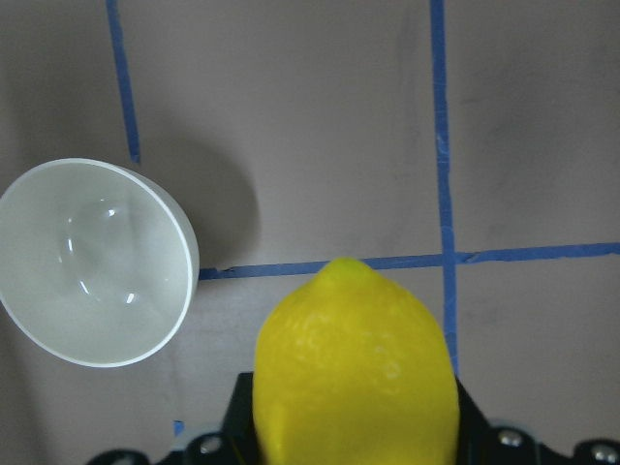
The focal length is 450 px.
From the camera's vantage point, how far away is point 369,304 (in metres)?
0.12

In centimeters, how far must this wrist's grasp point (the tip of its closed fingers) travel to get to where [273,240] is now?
21.8

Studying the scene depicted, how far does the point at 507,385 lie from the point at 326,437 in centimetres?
31.9

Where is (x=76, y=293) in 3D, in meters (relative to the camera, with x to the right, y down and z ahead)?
(-0.193, 0.049, 0.367)

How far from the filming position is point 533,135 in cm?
33.1

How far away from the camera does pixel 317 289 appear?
0.12m

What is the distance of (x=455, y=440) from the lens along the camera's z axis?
12.3 cm

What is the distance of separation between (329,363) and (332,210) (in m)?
0.25

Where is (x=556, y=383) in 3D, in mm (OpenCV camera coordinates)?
(200, 124, 368)

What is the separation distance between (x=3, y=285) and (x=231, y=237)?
168 millimetres

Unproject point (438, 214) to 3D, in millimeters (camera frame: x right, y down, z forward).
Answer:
(98, -14, 350)

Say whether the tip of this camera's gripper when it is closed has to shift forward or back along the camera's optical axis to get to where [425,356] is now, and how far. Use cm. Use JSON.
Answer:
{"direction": "back", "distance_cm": 4.6}

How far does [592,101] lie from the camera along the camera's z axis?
32.3 cm

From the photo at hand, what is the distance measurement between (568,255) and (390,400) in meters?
0.30

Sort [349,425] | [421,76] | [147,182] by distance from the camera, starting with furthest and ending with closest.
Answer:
[421,76]
[147,182]
[349,425]

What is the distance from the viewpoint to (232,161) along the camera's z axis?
35.8 cm

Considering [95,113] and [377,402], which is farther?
[95,113]

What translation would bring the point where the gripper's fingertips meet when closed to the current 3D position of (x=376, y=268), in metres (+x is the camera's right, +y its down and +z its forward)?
(0.040, -0.028, 0.203)

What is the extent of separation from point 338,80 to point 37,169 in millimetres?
220

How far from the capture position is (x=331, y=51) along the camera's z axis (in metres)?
0.33

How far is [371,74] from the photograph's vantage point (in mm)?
334

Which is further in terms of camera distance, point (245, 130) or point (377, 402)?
point (245, 130)

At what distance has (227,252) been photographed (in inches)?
14.76

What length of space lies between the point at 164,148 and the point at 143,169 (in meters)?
0.03

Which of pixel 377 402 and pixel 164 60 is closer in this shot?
pixel 377 402

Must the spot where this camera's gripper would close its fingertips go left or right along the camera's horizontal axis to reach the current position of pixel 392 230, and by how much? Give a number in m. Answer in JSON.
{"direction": "right", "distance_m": 0.052}

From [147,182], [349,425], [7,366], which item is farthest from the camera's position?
[7,366]
